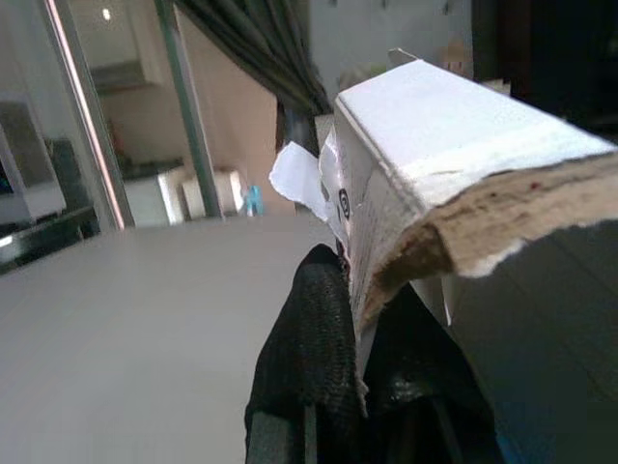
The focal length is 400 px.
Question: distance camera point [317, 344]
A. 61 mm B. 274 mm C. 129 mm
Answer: A. 61 mm

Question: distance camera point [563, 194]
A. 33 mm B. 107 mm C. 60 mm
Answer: C. 60 mm

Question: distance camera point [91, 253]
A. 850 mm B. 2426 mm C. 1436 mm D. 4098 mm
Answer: A. 850 mm

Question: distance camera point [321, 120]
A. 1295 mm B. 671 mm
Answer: A. 1295 mm

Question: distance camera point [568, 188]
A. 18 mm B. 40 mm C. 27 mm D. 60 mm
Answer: D. 60 mm

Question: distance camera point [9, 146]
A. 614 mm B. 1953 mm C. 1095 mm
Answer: C. 1095 mm

